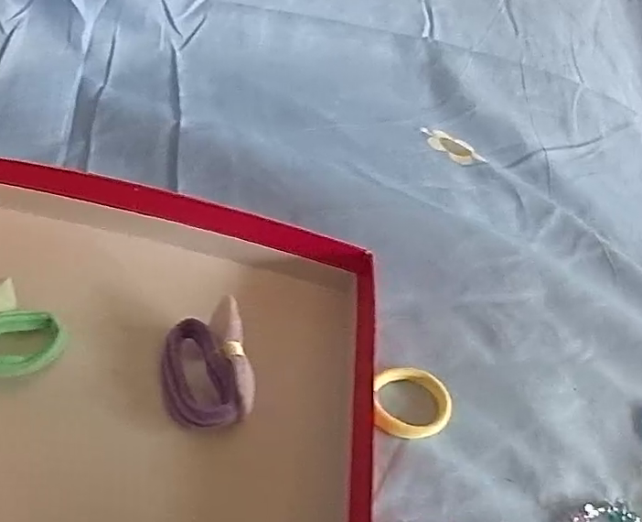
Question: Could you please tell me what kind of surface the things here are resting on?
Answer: They are resting on a wrinkled, shiny blue-grey cloth.

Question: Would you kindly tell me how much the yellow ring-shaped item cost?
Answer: Sorry, I can't tell from a photo.

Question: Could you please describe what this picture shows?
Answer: An open box with a red rim holds a purple looped band and a green one, while a yellow ring-shaped item lies just outside it on a creased blue-grey cloth.

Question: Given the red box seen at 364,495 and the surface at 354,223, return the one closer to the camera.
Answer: the red box seen at 364,495

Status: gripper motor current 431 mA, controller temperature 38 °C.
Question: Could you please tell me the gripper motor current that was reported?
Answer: The reported gripper motor current is 431 mA.

